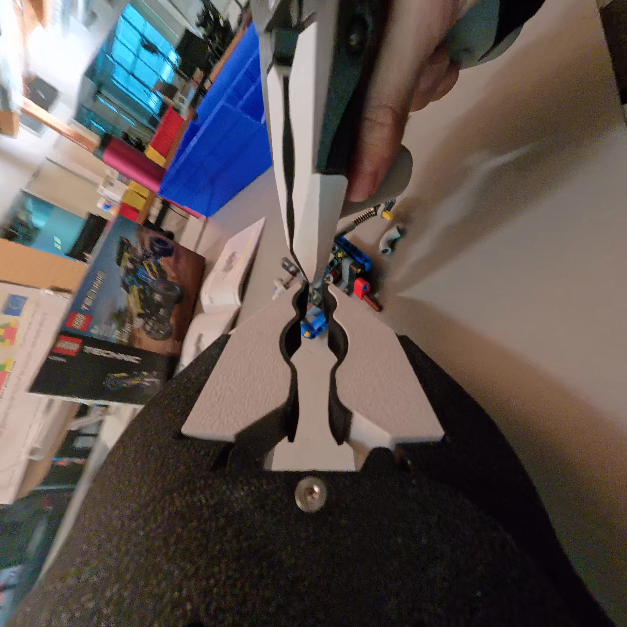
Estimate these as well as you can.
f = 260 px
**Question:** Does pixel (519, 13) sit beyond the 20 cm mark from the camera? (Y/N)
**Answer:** N

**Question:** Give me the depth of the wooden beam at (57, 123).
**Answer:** about 494.2 cm

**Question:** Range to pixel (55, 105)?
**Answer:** about 498.9 cm

